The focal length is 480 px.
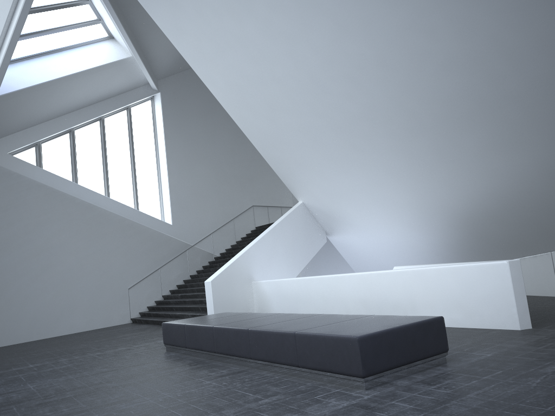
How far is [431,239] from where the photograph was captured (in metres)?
14.3

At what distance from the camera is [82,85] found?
55.4 ft

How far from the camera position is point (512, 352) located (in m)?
6.09

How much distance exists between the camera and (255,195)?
81.0 feet

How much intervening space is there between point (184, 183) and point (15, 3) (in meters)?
10.4

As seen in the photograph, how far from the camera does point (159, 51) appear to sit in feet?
62.9

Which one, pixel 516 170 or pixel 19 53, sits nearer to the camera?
pixel 516 170

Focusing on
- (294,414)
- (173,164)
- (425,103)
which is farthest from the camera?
(173,164)

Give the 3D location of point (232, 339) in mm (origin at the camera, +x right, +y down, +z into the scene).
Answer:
(-698, 2027, 7411)

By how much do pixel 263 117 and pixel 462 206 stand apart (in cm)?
593

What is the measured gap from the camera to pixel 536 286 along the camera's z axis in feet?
38.7

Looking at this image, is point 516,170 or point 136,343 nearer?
point 516,170

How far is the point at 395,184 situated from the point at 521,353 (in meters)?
7.23

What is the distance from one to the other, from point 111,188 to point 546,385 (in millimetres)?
17316

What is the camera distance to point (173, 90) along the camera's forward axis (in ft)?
70.9

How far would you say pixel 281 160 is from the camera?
15.6 m

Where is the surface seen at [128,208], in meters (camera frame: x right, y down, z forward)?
(-5.82, 0.03, 18.81)

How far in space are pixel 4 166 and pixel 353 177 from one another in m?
11.1

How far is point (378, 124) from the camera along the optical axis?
35.7 ft

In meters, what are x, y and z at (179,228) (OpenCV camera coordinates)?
(-4.18, 0.89, 20.56)

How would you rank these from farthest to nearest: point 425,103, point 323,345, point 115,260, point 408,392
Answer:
point 115,260, point 425,103, point 323,345, point 408,392

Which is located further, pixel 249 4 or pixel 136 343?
pixel 136 343

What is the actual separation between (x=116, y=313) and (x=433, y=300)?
1262cm
